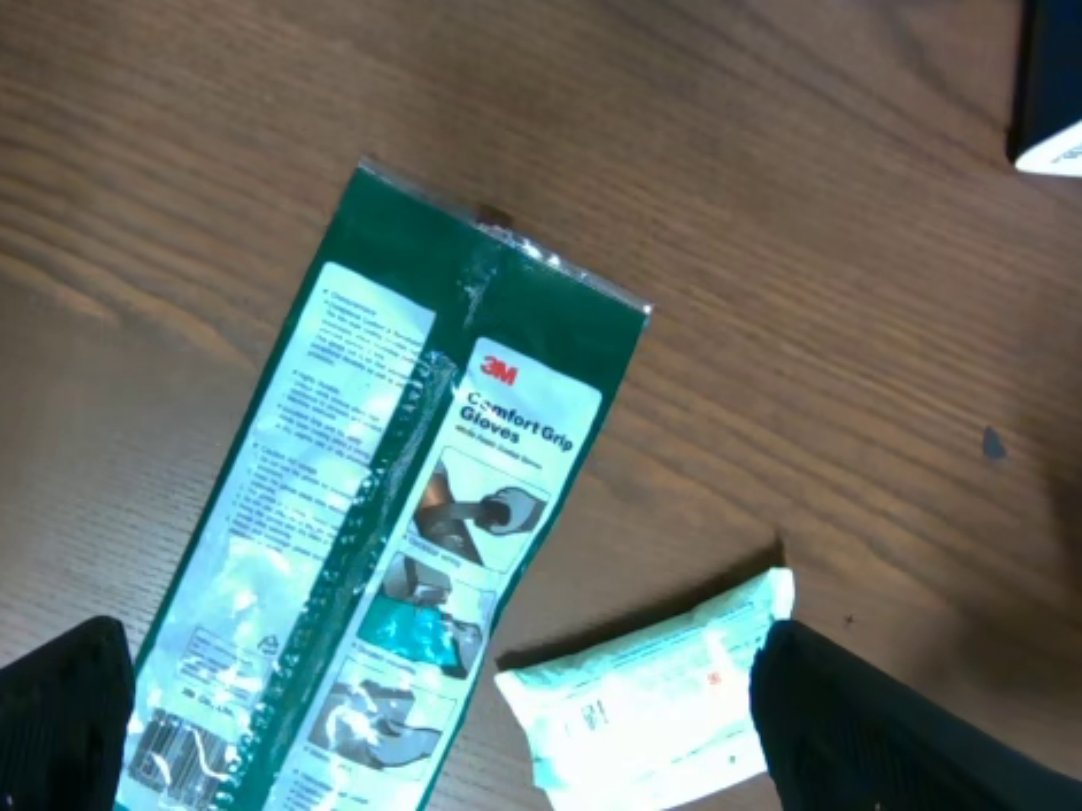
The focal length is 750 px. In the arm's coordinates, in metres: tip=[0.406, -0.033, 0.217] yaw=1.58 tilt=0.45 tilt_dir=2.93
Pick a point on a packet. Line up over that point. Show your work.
Packet: at (444, 373)
Where the gripper would land: (382, 470)
Gap right in the image ≈ 0.025 m
Gap up in the image ≈ 0.040 m
Image right, in the arm's axes = (cos(yaw), sin(yaw)) = (cos(1.58), sin(1.58)) = (-0.009, 1.000)
Image up, in the arm's axes = (-sin(yaw), cos(yaw)) = (-1.000, -0.009)
Move = gap right × image right + gap up × image up = 0.025 × (-0.009, 1.000) + 0.040 × (-1.000, -0.009) = (-0.040, 0.025) m
Goal = tip + move = (0.406, -0.033) + (-0.040, 0.025) = (0.366, -0.008) m
Length of the move = √((-0.040)² + 0.025²) = 0.047 m
Lined up before moving (within 0.02 m)? 0.047 ≥ 0.02, so no
